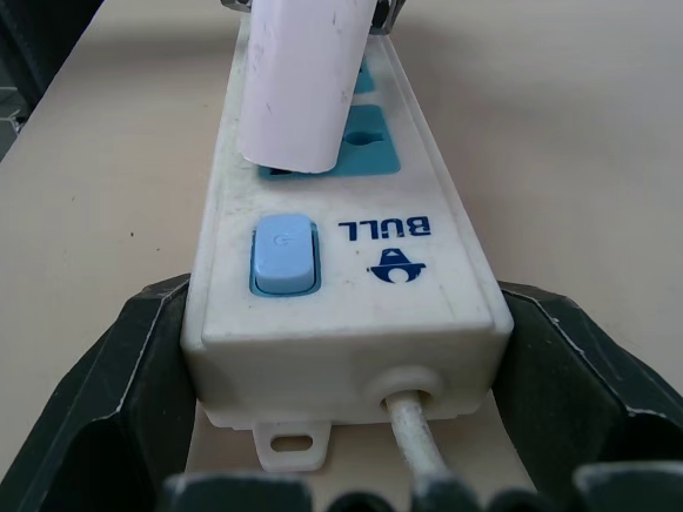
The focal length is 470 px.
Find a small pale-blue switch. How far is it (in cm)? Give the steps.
Position in the image: (282, 254)
Edge pixels: (252, 255), (316, 255)
Size in the image = 316 − 252 = 64 px
True size ≈ 1.2 cm
Depth = focal length × true size / size in the image = 470 × 1.2 / 64 = 8.8 cm
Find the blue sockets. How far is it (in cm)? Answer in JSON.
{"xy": [370, 140], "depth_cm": 11.7}
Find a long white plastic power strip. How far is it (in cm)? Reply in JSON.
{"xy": [343, 283], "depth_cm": 8.3}
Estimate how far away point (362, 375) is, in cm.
8.2
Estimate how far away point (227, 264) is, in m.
0.09
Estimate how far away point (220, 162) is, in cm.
11.1
